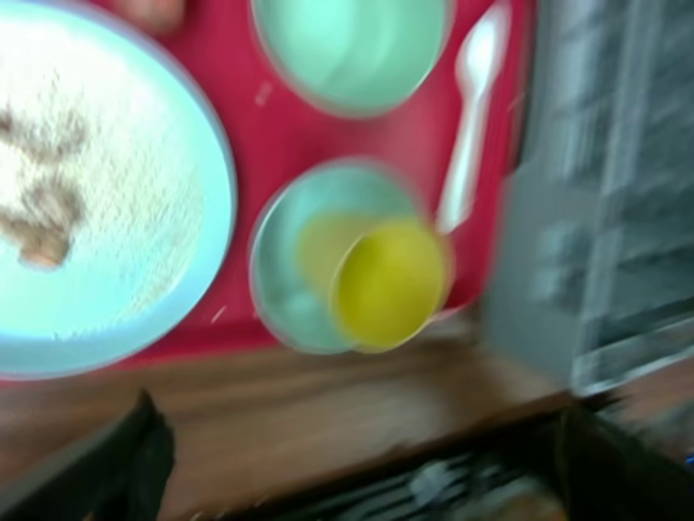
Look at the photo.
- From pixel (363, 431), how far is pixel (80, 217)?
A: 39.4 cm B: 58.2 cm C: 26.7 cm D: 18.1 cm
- C: 26.7 cm
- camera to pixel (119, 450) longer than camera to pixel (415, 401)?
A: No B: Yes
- A: No
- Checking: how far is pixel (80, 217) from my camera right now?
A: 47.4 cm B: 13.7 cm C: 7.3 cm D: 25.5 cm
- D: 25.5 cm
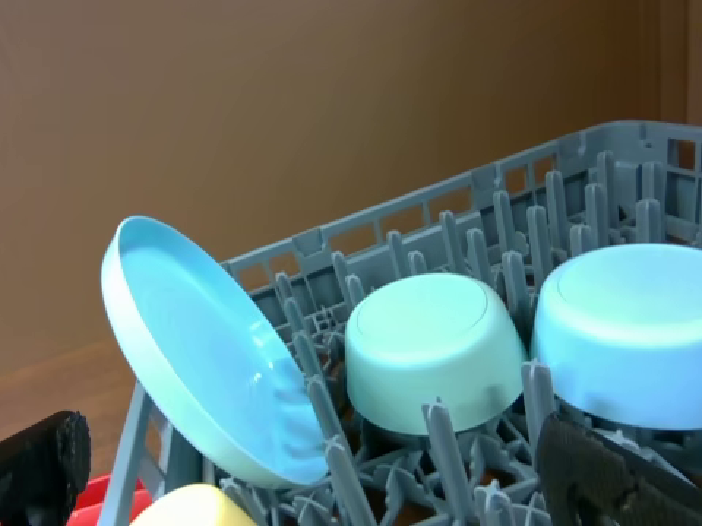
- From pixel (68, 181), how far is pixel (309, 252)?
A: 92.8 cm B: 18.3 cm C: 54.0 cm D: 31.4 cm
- D: 31.4 cm
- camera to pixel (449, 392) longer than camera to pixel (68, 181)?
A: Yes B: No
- B: No
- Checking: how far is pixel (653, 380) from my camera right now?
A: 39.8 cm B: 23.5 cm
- B: 23.5 cm
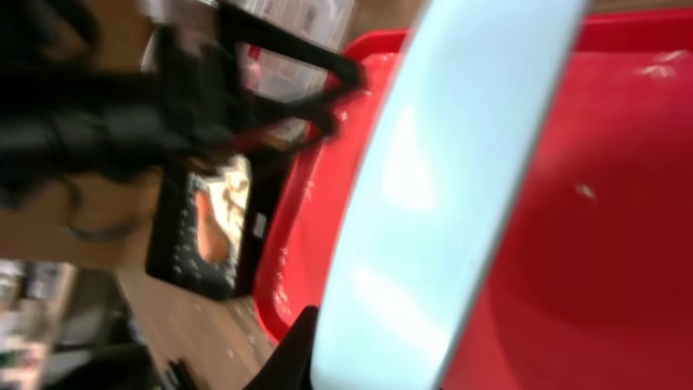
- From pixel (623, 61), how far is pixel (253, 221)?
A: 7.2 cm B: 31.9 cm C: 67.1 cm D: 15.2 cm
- B: 31.9 cm
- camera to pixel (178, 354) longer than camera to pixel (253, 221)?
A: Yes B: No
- A: Yes
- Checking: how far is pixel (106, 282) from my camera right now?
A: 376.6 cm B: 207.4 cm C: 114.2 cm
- B: 207.4 cm
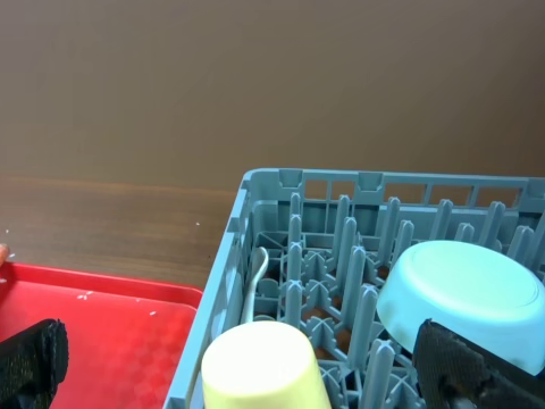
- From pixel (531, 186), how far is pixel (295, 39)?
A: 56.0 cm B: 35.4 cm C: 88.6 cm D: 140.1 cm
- B: 35.4 cm
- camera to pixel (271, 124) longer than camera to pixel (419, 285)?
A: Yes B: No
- A: Yes
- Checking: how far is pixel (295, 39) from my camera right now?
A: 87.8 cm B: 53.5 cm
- B: 53.5 cm
